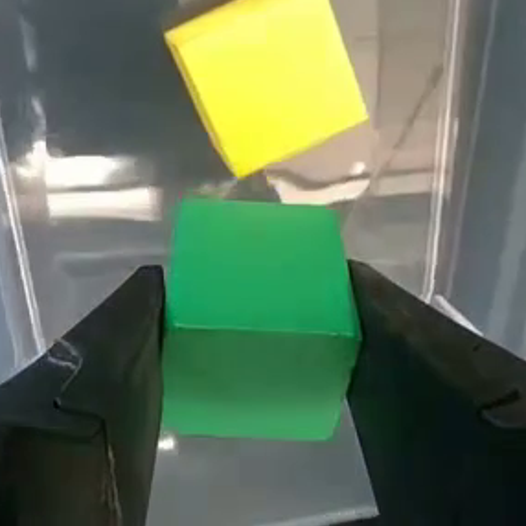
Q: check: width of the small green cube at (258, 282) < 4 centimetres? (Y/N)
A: Y
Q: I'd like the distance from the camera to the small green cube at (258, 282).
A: 9.4 centimetres
